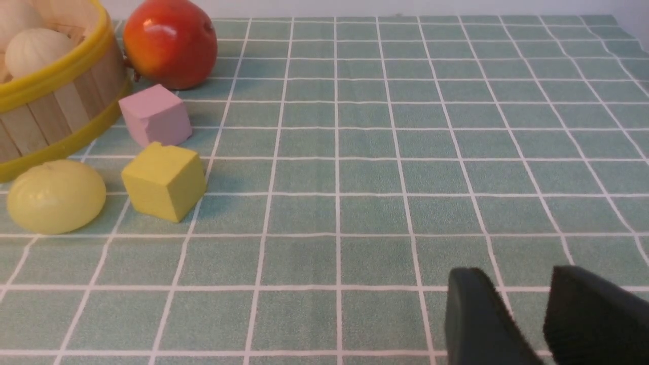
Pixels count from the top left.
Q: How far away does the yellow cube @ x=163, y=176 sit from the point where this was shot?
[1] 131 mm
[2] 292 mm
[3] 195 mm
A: [2] 292 mm
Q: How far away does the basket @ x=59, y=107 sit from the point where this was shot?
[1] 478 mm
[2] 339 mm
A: [2] 339 mm
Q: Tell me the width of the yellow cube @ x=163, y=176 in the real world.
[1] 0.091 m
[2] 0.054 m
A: [2] 0.054 m
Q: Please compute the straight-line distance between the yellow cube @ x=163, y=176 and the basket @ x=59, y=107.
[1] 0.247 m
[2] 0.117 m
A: [2] 0.117 m
